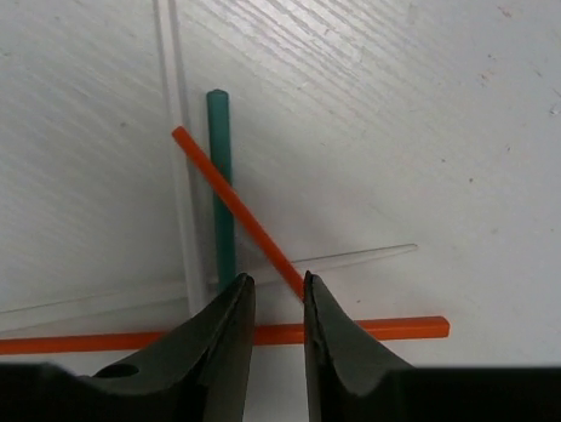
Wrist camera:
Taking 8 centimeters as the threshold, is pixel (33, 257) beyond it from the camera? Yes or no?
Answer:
Yes.
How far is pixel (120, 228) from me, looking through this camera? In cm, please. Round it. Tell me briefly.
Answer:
From where the picture was taken, pixel (120, 228) is about 16 centimeters away.
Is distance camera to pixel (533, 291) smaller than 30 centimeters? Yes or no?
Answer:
Yes.
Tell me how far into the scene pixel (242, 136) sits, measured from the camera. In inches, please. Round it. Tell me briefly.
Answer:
The distance from the camera to pixel (242, 136) is 6 inches.
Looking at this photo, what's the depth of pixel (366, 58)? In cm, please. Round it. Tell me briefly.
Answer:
From the lens, pixel (366, 58) is about 16 centimeters away.
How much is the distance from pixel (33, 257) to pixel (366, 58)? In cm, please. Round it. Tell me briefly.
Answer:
Pixel (33, 257) and pixel (366, 58) are 13 centimeters apart.
